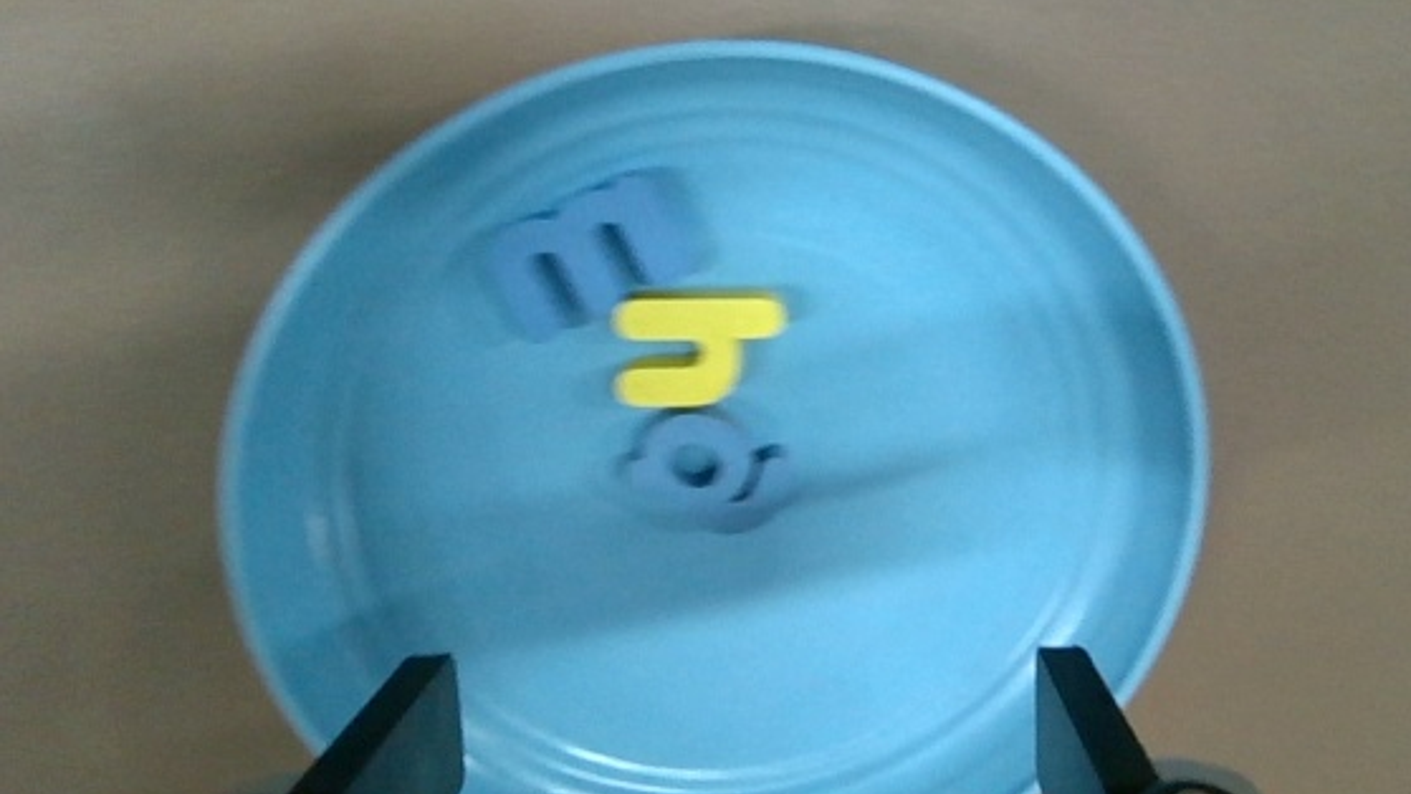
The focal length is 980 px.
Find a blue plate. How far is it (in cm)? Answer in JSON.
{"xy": [767, 706], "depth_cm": 23.1}
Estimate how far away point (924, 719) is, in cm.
23.4
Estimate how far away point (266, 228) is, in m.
0.192
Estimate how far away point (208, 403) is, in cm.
20.0
